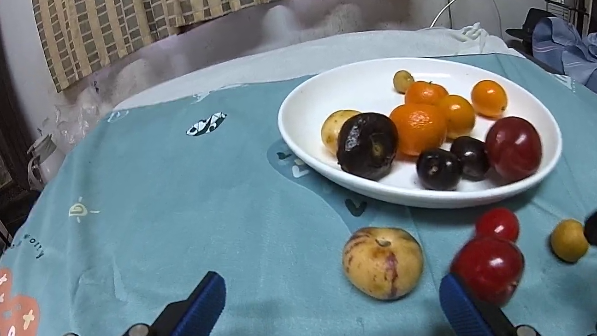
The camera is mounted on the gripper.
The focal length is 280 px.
the speckled fruit seen at (381, 259) breadth: 3.9 centimeters
the speckled fruit seen at (381, 259)-the orange seen at (419, 123) closer to camera: The speckled fruit
closer to viewer the small red tomato seen at (488, 265) vs the white plate: The small red tomato
